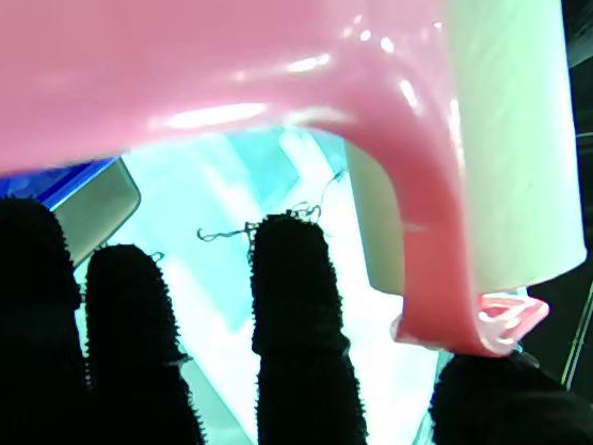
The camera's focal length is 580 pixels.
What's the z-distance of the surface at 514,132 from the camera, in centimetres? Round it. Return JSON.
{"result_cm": 11}
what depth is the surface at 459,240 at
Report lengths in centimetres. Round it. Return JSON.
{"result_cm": 9}
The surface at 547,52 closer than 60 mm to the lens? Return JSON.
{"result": false}
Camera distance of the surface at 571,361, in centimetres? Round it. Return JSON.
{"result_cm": 281}
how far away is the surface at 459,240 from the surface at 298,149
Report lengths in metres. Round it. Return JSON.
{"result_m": 0.69}
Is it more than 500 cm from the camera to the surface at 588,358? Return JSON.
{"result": false}
